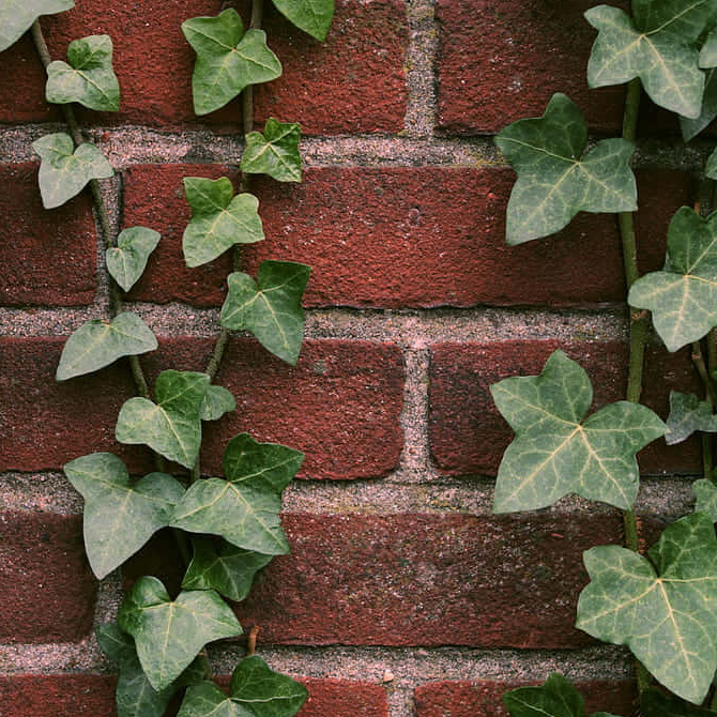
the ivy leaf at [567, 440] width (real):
5.5 centimetres.
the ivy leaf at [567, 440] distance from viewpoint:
64.5 centimetres.
